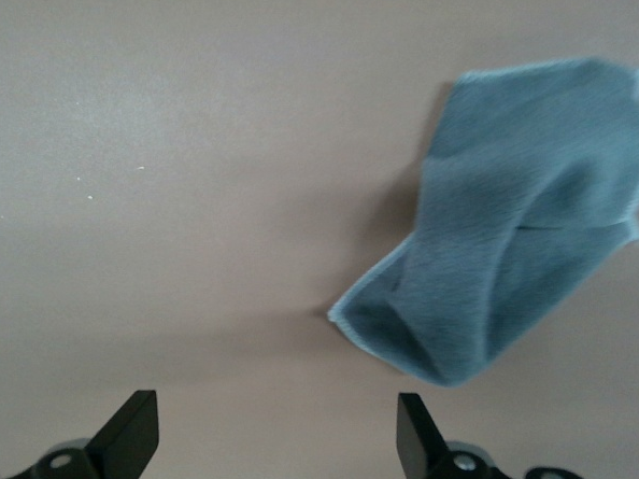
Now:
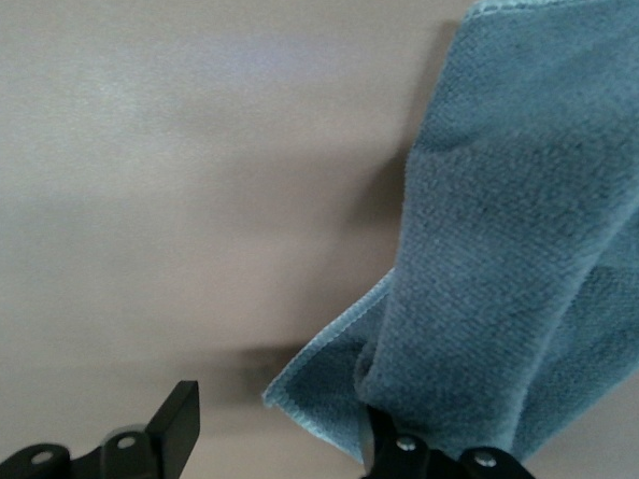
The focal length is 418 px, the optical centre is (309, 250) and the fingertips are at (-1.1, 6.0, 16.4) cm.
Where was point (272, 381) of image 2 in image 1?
[334, 305]
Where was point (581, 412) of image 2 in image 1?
[529, 328]
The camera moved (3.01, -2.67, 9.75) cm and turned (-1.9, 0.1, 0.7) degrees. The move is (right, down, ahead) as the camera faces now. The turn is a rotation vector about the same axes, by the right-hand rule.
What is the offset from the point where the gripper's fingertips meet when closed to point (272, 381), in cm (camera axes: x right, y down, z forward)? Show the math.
Same point in image 1: (334, 305)
Lens distortion: small
Without the rotation = (334, 305) rotated by (1.9, -0.1, -0.7) degrees = (334, 291)
Shift in y = 291 - 381 = -90 px
Pixels from centre = 291 - 250 = 41 px
Depth = (focal length * move down - pixels from centre * move ahead) / shift = (418 * (-2.67) - 41 * 9.75) / (-90) = (-1116.06 - 399.75) / (-90) = -1515.81 / (-90) = 16.8 cm
Right of the camera = (x - centre x) * depth / focal length = (272 - 309) * 16.8 / 418 = -1.5 cm
Down from the camera = (y - centre y) * depth / focal length = (381 - 250) * 16.8 / 418 = 5.3 cm
Offset = (right, down, depth) - fingertips = (-1.5, 5.3, 16.8) - (-1.1, 6.0, 16.4) = (-0.4, -0.7, 0.4) cm
Between the fingers? maybe
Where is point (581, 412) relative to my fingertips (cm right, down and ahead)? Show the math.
Same point in image 1: (529, 328)
Lens distortion: small
Without the rotation = (529, 328) rotated by (1.9, -0.1, -0.7) degrees = (528, 311)
Shift in y = 311 - 412 = -101 px
Pixels from centre = 311 - 250 = 61 px
Depth = (focal length * move down - pixels from centre * move ahead) / shift = (418 * (-2.67) - 61 * 9.75) / (-101) = (-1116.06 - 594.75) / (-101) = -1710.81 / (-101) = 16.9 cm
Right of the camera: about 11.1 cm
Down from the camera: about 6.7 cm
Offset = (right, down, depth) - fingertips = (11.1, 6.7, 16.9) - (-1.1, 6.0, 16.4) = (12.2, 0.7, 0.5) cm
Between the fingers? no
